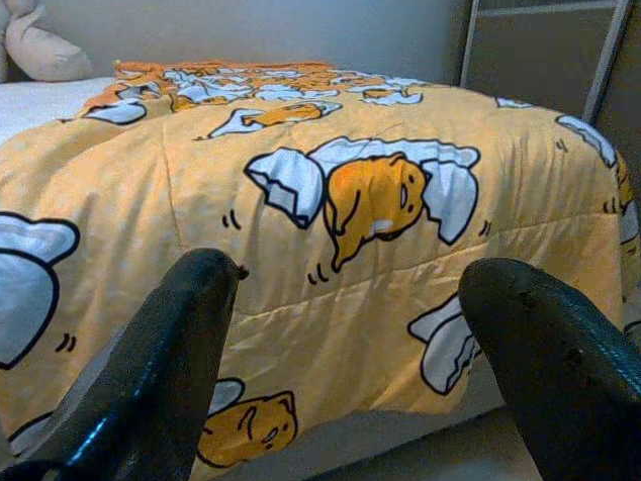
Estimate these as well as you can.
| farther object (pixel x=52, y=159 | pixel x=592, y=86) | Pixel x=592, y=86 |
| camera proximity pixel x=82, y=328 vs pixel x=406, y=331 | Pixel x=82, y=328 |
| pixel x=396, y=184 camera distance | 501 millimeters |
| direct distance pixel x=41, y=255–pixel x=396, y=184 | 383 millimeters |
| measured depth of pixel x=41, y=255 | 386 millimeters |
| pixel x=296, y=351 range from camera | 499 millimeters |
| 3D distance between pixel x=406, y=331 and pixel x=82, y=328 | 374 millimeters |
